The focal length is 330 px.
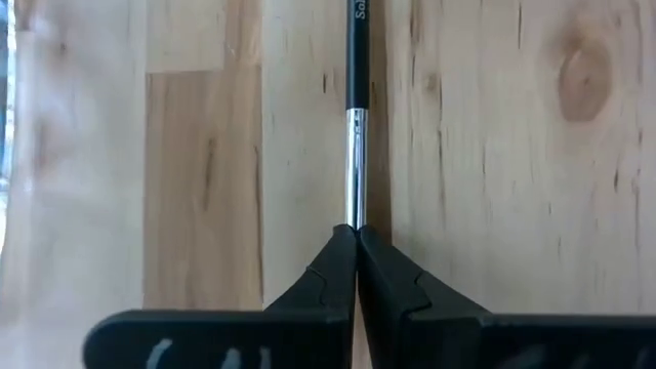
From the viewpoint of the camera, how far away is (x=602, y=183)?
0.107 meters

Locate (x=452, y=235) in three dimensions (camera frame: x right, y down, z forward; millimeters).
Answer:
(40, 16, 110)

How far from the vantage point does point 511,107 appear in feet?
0.364

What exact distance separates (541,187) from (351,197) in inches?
2.48

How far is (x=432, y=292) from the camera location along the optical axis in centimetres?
6.5

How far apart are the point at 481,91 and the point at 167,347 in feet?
0.375

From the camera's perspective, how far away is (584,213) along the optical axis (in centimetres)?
10.7

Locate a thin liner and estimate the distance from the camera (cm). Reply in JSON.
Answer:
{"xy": [355, 122], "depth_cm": 11.0}

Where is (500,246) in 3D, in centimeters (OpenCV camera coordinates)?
(5.6, 1.9, 10.8)

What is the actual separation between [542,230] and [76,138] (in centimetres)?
16.7

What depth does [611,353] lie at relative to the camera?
0.037 metres

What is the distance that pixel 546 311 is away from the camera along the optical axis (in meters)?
0.106

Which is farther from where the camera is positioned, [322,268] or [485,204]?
[485,204]

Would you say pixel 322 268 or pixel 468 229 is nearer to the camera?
pixel 322 268

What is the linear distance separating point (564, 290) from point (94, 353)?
0.124 meters

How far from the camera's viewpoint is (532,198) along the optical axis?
10.9 centimetres

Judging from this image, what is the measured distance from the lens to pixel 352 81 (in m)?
0.111
